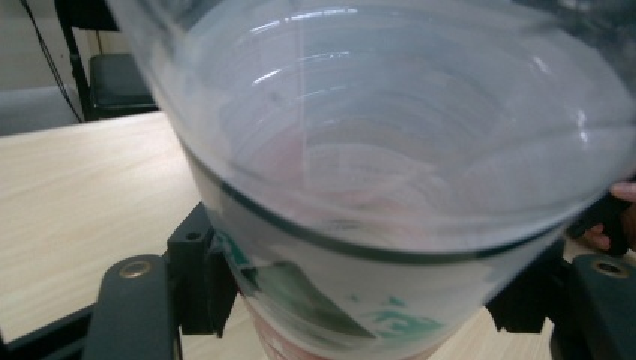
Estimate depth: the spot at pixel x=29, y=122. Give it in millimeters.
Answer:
1309 millimeters
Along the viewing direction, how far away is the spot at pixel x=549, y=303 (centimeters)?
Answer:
7.0 centimeters
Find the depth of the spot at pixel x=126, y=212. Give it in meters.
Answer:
0.309 meters
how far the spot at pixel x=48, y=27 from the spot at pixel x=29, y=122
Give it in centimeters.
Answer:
40.3 centimeters
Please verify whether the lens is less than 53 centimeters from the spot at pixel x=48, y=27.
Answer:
no
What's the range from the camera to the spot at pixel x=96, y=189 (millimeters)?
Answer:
324 millimeters
